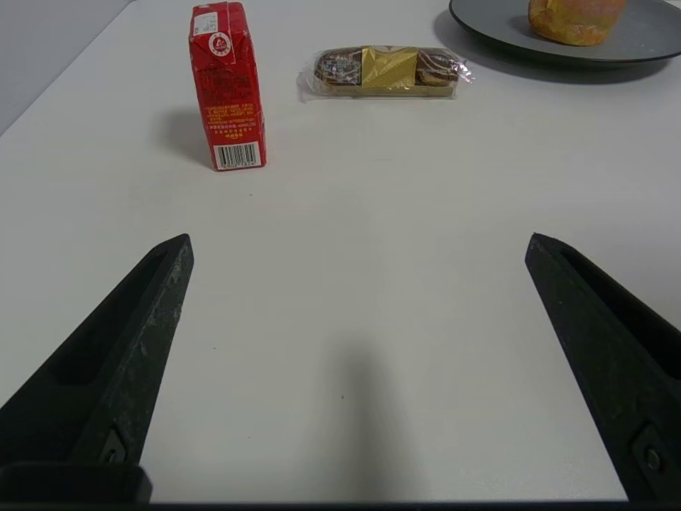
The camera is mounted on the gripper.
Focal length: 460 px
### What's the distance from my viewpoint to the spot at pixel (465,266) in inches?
Somewhere near 9.7 inches.

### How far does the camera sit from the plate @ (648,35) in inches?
The depth is 17.5 inches.

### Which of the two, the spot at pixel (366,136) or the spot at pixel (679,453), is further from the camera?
The spot at pixel (366,136) lies farther out.

